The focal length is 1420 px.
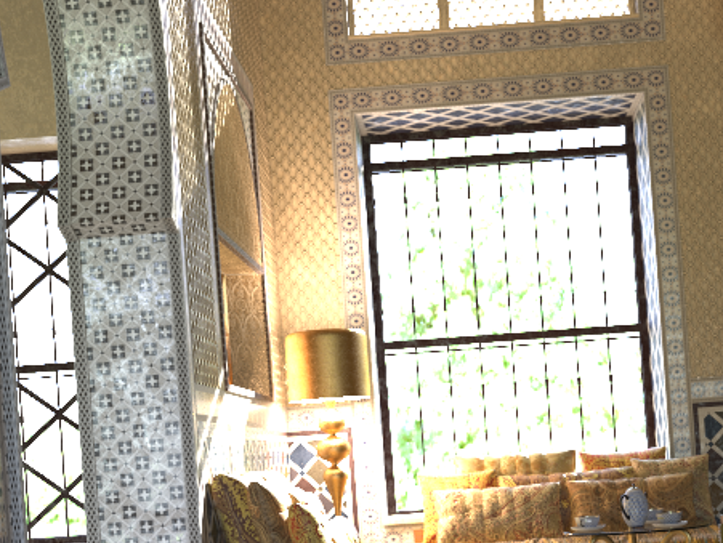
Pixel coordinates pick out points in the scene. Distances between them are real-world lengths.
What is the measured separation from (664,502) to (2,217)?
28.1 feet

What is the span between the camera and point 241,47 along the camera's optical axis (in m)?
12.8

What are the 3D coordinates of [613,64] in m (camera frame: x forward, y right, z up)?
(13.94, 2.44, 1.98)

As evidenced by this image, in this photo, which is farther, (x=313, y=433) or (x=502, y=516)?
(x=313, y=433)

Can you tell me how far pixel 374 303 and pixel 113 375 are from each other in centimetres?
617

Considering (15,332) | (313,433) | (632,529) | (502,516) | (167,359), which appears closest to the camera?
(167,359)

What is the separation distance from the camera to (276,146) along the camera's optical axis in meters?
14.1

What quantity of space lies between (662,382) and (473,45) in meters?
3.74

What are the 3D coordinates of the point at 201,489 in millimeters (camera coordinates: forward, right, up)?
(8985, -1019, -1382)

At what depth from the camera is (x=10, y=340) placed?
5359 millimetres

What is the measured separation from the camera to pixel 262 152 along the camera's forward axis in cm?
1355

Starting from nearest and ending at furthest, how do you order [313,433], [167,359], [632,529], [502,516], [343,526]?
[167,359] → [632,529] → [343,526] → [502,516] → [313,433]

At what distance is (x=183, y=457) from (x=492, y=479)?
198 inches

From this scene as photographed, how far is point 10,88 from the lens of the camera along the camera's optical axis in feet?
47.0

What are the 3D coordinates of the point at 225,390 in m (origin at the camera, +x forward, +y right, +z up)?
(10.25, -0.98, -0.86)

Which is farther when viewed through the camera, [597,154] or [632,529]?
[597,154]

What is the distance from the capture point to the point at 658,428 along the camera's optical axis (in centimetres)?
1415

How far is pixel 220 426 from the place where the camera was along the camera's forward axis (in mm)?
9909

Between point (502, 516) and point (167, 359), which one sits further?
point (502, 516)

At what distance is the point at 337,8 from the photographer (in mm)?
14200

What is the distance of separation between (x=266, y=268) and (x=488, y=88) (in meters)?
2.83

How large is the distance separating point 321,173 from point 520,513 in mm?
3848

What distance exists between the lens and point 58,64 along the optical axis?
9.04 meters
